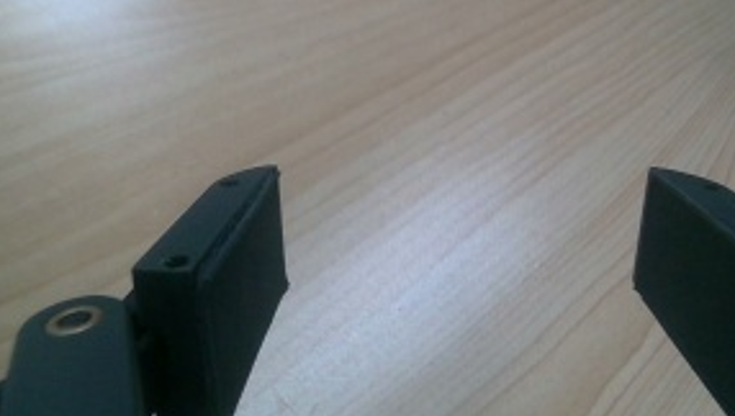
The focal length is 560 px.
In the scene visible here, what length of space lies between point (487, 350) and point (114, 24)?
21.4cm

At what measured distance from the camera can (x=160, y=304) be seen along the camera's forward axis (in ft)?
0.231

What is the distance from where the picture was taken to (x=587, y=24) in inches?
11.22

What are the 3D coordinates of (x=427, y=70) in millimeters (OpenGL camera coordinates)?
(28, 63, -253)

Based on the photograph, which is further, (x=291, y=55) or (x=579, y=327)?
(x=291, y=55)

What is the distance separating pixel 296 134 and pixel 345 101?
28 millimetres

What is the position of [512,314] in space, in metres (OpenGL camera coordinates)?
(0.049, -0.036, -0.185)

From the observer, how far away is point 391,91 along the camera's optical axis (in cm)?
24.4

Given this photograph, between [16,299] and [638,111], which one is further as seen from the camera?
[638,111]

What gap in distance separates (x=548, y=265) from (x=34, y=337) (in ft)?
0.544

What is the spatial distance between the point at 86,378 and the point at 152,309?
0.039 feet

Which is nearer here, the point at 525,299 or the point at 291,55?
the point at 525,299

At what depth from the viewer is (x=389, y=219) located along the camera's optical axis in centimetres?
20.4

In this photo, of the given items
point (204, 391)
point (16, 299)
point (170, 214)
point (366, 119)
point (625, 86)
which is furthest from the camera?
point (625, 86)

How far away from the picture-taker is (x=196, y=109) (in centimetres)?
22.9

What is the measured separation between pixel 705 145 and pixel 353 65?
0.164 meters

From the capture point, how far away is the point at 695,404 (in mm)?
170

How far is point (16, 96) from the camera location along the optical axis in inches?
8.92

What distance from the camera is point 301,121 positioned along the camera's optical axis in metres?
0.229

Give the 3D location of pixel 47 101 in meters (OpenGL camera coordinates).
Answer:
(-0.125, 0.042, -0.226)

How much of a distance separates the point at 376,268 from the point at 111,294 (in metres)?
0.084

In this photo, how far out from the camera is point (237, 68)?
0.245m

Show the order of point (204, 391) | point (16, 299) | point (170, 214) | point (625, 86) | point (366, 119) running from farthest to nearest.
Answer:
point (625, 86) → point (366, 119) → point (170, 214) → point (16, 299) → point (204, 391)
